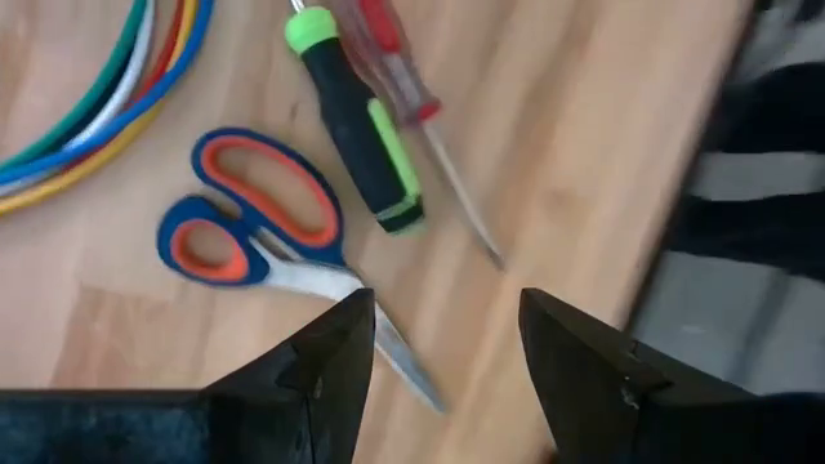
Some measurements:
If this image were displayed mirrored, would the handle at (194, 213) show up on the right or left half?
right
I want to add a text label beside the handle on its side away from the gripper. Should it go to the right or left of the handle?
left
